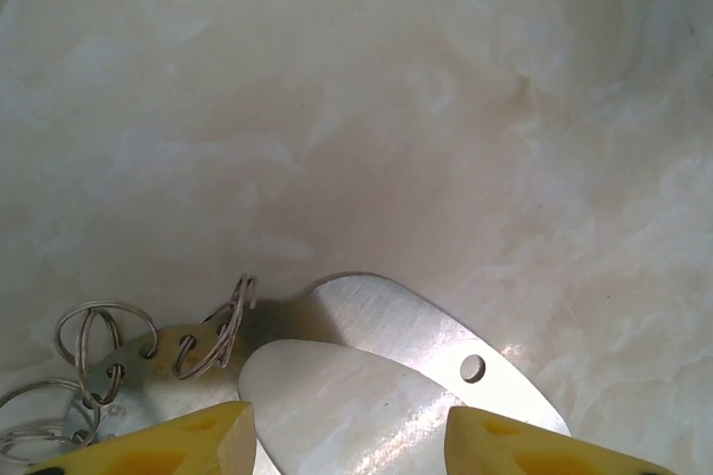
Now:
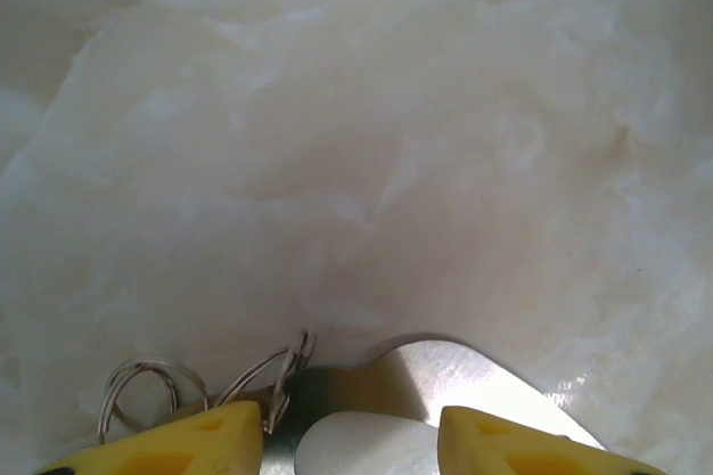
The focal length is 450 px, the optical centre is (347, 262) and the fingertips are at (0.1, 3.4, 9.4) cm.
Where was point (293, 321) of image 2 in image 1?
[230, 255]
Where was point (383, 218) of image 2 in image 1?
[309, 160]
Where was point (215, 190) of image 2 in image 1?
[152, 134]
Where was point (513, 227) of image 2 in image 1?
[428, 168]
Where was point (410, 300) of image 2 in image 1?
[337, 237]
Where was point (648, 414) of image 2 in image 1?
[549, 332]
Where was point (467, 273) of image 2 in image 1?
[388, 211]
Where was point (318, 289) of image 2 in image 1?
[252, 227]
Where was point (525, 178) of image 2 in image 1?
[438, 123]
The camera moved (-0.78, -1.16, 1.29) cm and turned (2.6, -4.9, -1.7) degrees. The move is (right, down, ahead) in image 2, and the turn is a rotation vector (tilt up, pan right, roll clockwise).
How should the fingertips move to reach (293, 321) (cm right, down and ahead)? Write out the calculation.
Same point in image 1: (230, 255)
Lens distortion: small
Without the rotation = (230, 255) rotated by (-2.6, 4.9, 1.7) degrees = (270, 273)
Parallax in y = 273 - 321 = -48 px
Pixels from centre = 273 - 262 = 11 px
Depth = (focal length · move down - pixels from centre · move ahead) / parallax = (450 · (-1.16) - 11 · 1.29) / (-48) = (-522 - 14.19) / (-48) = -536.19 / (-48) = 11.2 cm
Right of the camera = (x - centre x) · depth / focal length = (293 - 347) · 11.2 / 450 = -1.3 cm
Down from the camera = (y - centre y) · depth / focal length = (321 - 262) · 11.2 / 450 = 1.5 cm
Offset = (right, down, depth) - fingertips = (-1.3, 1.5, 11.2) - (0.1, 3.4, 9.4) = (-1.4, -1.9, 1.8) cm
If I closed now, would that point be between the fingertips? no
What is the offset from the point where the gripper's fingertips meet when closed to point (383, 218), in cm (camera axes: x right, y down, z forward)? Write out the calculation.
Same point in image 1: (309, 160)
Lens distortion: small
Without the rotation = (309, 160) rotated by (-2.6, 4.9, 1.7) degrees = (350, 181)
Parallax in y = 181 - 218 = -37 px
Pixels from centre = 181 - 262 = -81 px
Depth = (focal length · move down - pixels from centre · move ahead) / parallax = (450 · (-1.16) - (-81) · 1.29) / (-37) = (-522 - (-104.49)) / (-37) = -417.51 / (-37) = 11.3 cm
Right of the camera = (x - centre x) · depth / focal length = (383 - 347) · 11.3 / 450 = 0.9 cm
Down from the camera = (y - centre y) · depth / focal length = (218 - 262) · 11.3 / 450 = -1.1 cm
Offset = (right, down, depth) - fingertips = (0.9, -1.1, 11.3) - (0.1, 3.4, 9.4) = (0.8, -4.5, 1.9) cm
If I closed now, would that point be between the fingertips? no
